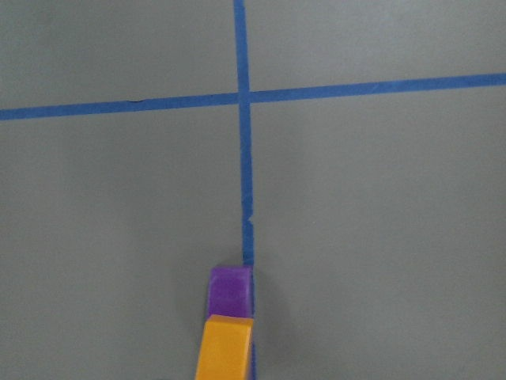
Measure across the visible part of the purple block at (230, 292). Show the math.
Physical span ≈ 3.2 cm
Edges: (208, 292), (251, 292)
Span in the image = 251 - 208 = 43 px
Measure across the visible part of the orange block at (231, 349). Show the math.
Physical span ≈ 3.2 cm
Edges: (201, 346), (249, 351)
Span in the image = sqrt((249 - 201)^2 + (351 - 346)^2) = 48 px
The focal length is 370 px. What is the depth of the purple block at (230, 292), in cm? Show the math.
Distance from the camera = focal length * physical span / span in the image = 370 * 3.2 / 43 = 27.5 cm
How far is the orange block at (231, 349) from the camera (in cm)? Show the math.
Distance from the camera = focal length * physical span / span in the image = 370 * 3.2 / 48 = 24.7 cm
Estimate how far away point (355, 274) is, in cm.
29.5
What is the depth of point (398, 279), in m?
0.29
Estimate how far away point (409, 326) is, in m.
0.29
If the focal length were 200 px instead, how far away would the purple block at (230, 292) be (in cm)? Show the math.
Distance from the camera = focal length * physical span / span in the image = 200 * 3.2 / 43 = 14.9 cm
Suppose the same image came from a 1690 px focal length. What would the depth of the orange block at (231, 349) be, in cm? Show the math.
Distance from the camera = focal length * physical span / span in the image = 1690 * 3.2 / 48 = 112.7 cm
